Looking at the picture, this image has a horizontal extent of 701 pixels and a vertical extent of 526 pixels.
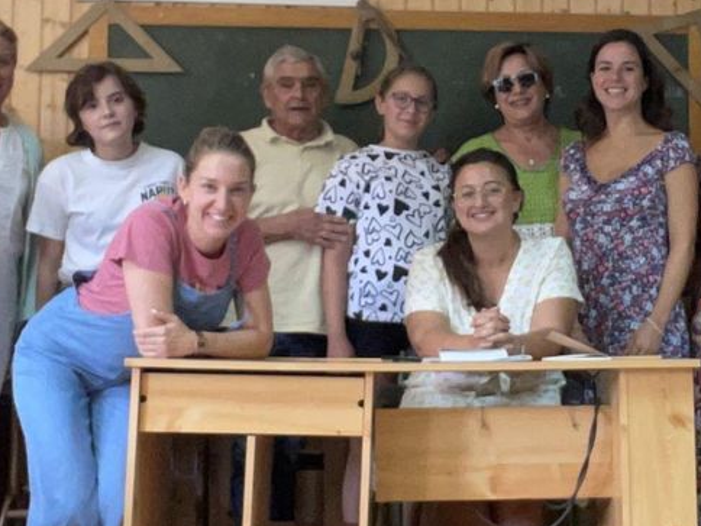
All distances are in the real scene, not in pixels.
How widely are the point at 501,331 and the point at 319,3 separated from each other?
1.83 meters

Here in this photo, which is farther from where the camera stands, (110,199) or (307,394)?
(110,199)

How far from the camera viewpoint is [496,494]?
260 cm

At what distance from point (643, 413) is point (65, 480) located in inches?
49.1

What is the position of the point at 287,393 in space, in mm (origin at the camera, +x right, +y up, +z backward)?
(-135, -278, -2469)

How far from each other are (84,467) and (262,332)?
0.51 metres

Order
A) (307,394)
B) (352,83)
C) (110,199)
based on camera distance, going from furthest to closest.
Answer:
(352,83), (110,199), (307,394)

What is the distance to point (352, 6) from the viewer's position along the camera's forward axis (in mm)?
4111

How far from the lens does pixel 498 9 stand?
13.7 ft

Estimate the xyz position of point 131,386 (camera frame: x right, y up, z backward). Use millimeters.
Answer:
(-485, -272, -2545)

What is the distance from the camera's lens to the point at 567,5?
420 cm

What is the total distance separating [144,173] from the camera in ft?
10.8

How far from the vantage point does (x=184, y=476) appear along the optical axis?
3.42 metres

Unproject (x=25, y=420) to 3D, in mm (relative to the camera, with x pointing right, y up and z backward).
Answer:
(-733, -356, -2590)

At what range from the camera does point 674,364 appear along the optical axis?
2470mm

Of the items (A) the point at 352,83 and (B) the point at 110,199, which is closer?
(B) the point at 110,199

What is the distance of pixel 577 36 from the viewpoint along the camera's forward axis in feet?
13.6

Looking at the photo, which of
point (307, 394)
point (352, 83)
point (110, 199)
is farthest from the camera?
point (352, 83)

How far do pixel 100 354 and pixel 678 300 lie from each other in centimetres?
157

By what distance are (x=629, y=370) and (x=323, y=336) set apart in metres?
1.15

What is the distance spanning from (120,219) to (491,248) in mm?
1064

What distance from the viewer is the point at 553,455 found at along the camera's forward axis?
8.53 ft
